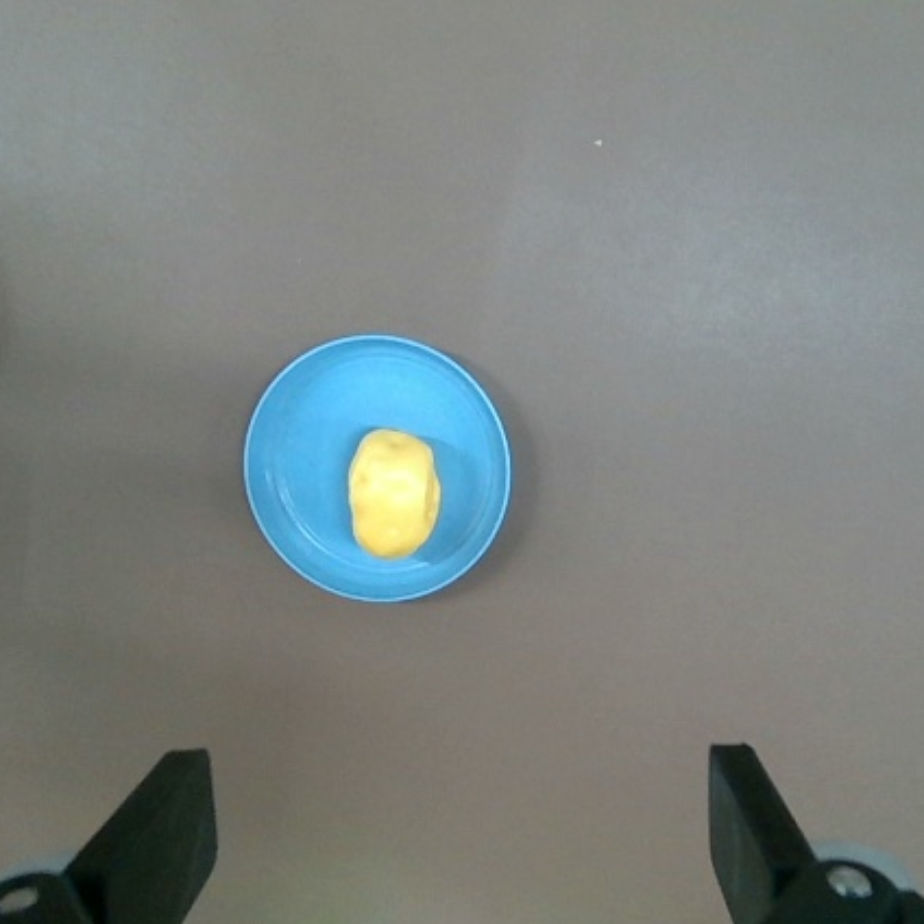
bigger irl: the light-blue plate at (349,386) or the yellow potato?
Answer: light-blue plate
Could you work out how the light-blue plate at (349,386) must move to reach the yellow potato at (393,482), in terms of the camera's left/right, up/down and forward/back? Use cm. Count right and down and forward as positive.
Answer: [3.9, 7.0, -4.2]
